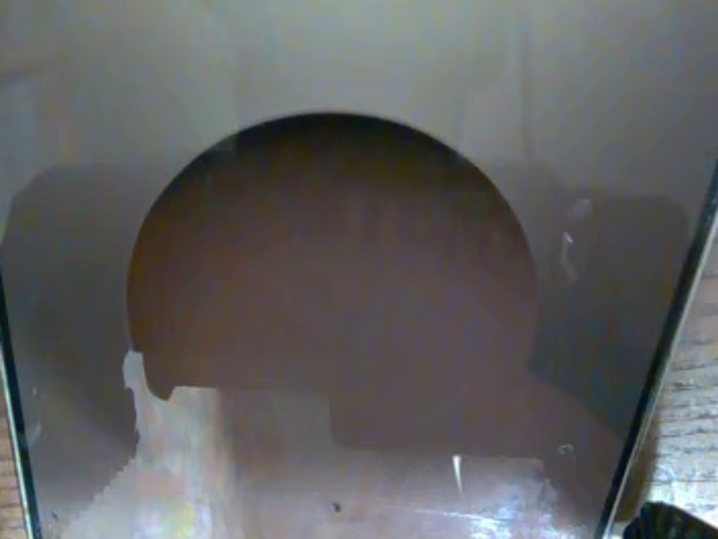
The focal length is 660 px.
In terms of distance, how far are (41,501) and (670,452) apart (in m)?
0.089

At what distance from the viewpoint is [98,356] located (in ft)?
0.266

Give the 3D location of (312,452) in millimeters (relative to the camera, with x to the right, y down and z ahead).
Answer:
(-6, 24, 87)

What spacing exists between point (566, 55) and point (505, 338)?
0.033 m

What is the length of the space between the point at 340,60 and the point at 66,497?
6.9cm

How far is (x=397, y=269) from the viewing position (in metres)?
0.078

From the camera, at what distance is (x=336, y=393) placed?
83mm

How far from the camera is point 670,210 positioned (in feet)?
0.258

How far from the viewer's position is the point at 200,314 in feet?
0.260

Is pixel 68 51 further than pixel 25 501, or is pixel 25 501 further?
pixel 25 501

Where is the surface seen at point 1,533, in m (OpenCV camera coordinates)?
(-0.054, 0.040, 0.094)

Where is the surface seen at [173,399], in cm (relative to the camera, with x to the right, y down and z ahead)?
(-2.4, 1.7, 8.3)

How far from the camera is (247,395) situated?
0.273 ft

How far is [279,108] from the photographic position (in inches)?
2.80

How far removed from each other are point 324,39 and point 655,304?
51mm

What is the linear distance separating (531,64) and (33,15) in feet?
0.170

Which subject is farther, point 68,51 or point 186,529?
point 186,529

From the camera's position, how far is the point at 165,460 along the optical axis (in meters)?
0.087

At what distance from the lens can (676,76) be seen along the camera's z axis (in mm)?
73
